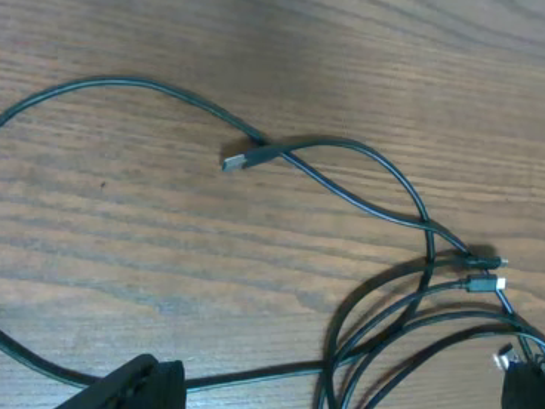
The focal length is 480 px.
1. Find the depth of the surface at 419,323.
(A) 8 inches (B) 18 inches (C) 5 inches (D) 12 inches
(D) 12 inches
2. Depth to the surface at 492,363, please.
(A) 25 inches (B) 12 inches
(B) 12 inches
3. Distance, the surface at 59,365 to the surface at 492,363?
(A) 5 inches (B) 11 inches (C) 2 inches
(B) 11 inches
